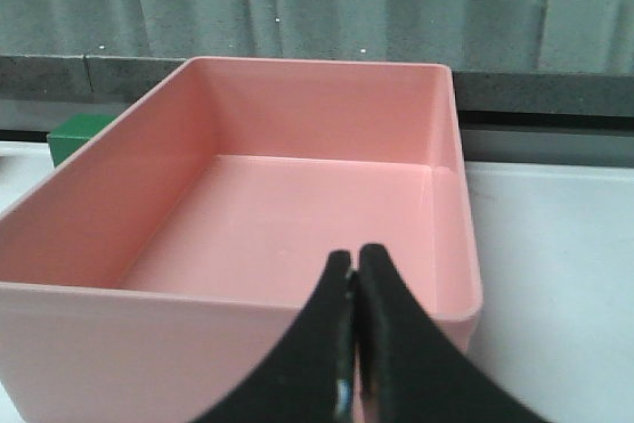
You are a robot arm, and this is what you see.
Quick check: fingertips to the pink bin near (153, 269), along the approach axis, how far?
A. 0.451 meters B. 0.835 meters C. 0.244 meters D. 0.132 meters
C
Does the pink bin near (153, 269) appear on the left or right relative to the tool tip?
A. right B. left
B
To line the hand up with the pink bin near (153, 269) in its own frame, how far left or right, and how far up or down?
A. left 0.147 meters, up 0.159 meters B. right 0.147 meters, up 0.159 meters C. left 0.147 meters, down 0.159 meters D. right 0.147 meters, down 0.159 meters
C
